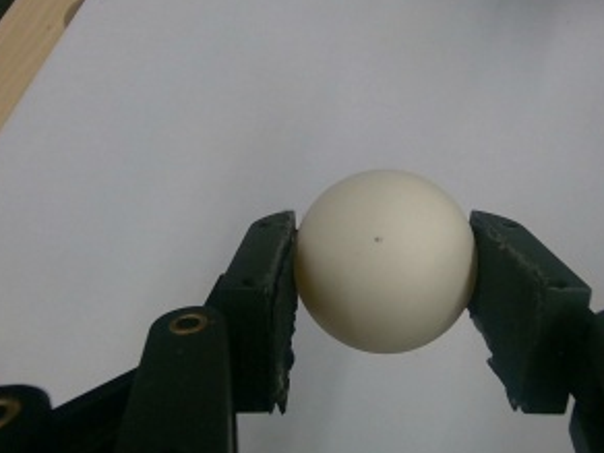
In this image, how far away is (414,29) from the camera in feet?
1.035

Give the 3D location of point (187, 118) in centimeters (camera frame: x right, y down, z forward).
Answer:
(-8.0, -7.6, 32.2)

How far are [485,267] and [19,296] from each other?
30.4cm

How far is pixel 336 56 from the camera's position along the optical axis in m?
0.319

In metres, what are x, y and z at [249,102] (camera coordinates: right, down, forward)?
(-0.036, -0.088, 0.318)

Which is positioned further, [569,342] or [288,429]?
[288,429]

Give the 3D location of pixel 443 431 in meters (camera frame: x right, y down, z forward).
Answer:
(0.072, 0.104, 0.223)

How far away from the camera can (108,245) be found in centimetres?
29.7

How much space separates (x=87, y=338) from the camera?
0.277 metres

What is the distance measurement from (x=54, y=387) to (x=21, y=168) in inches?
6.21

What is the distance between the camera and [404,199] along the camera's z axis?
0.077 m

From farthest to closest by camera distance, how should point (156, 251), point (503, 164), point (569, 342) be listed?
point (156, 251) > point (503, 164) > point (569, 342)

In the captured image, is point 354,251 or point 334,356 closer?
point 354,251

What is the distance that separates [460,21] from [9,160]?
339 mm

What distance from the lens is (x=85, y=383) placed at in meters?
0.267

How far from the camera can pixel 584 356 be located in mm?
58

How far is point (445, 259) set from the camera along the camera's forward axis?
7.3 centimetres

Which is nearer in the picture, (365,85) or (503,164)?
(503,164)

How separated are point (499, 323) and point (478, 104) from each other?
25.1 centimetres

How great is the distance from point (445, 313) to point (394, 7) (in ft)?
1.025

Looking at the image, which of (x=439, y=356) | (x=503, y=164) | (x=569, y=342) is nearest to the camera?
(x=569, y=342)

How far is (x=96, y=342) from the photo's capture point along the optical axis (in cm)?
27.5

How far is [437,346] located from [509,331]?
182 mm
